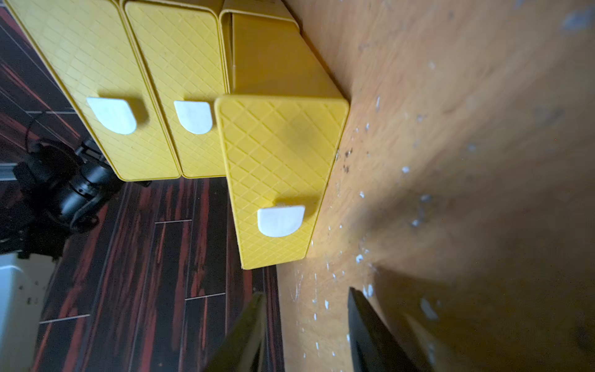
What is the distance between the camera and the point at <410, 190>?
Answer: 7.1 cm
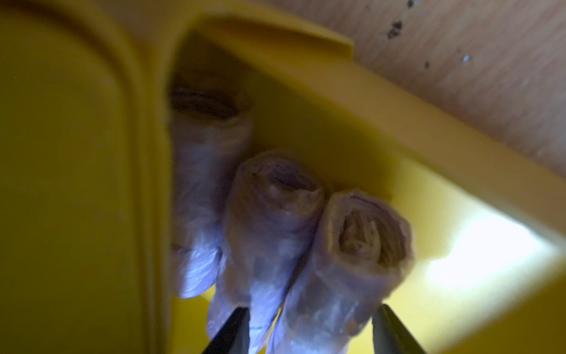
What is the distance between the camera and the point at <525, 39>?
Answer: 6.1 cm
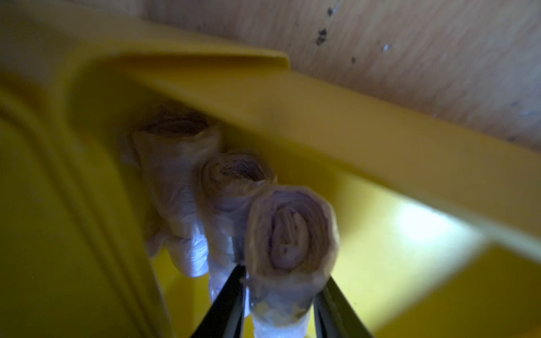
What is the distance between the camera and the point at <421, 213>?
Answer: 8.3 cm
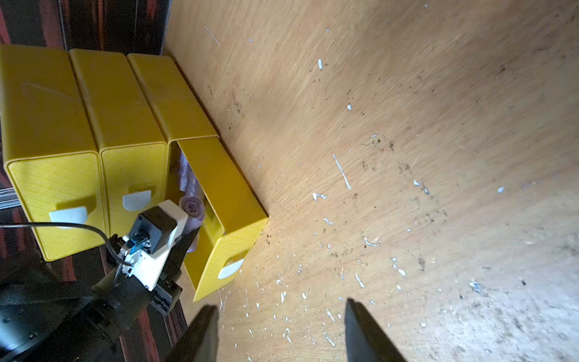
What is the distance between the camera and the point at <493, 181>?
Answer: 15.0 cm
